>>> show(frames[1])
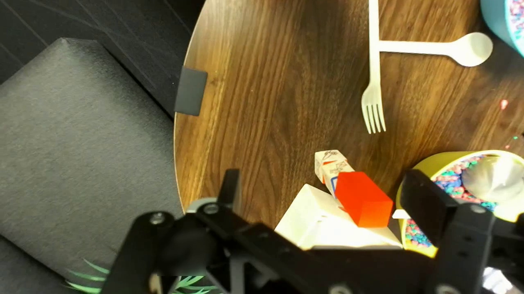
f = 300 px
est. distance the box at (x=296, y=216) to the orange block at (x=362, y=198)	4.6in
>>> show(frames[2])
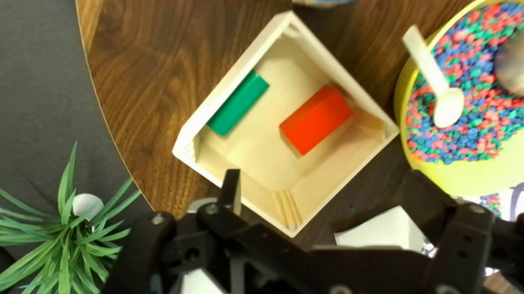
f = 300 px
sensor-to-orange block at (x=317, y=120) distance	10.8in
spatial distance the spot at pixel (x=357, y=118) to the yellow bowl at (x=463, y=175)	4.7in
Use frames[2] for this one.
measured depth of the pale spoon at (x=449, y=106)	11.0in
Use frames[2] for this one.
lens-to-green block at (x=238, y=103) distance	9.9in
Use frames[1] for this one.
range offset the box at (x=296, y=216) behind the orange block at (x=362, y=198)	3.9in
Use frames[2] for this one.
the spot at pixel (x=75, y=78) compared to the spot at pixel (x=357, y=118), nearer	the spot at pixel (x=357, y=118)
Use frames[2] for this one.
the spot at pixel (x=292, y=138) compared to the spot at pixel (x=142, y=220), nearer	the spot at pixel (x=142, y=220)
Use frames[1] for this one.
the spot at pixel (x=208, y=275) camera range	4.5in
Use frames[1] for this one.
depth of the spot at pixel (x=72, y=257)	42.9in
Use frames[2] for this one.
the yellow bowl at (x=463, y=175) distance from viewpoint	11.6in
